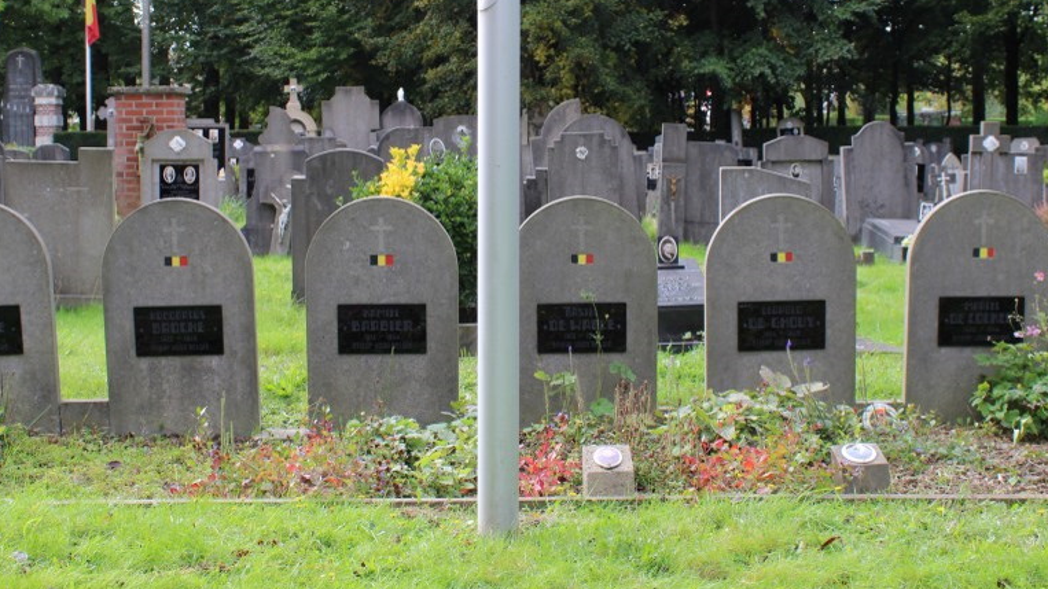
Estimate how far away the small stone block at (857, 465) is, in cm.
528.5
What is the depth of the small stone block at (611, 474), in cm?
509.8
